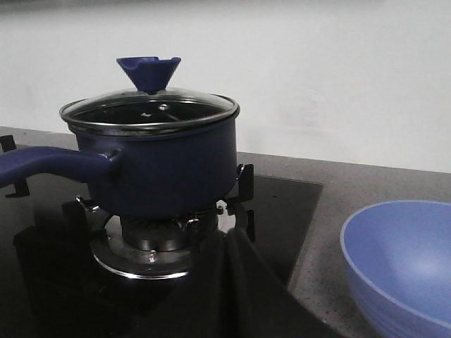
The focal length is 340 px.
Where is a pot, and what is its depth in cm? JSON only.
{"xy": [156, 158], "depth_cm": 29.0}
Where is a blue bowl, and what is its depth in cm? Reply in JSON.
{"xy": [397, 241], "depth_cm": 31.6}
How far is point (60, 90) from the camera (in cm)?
77.2
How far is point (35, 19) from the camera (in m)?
0.719
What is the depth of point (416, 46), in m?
0.492
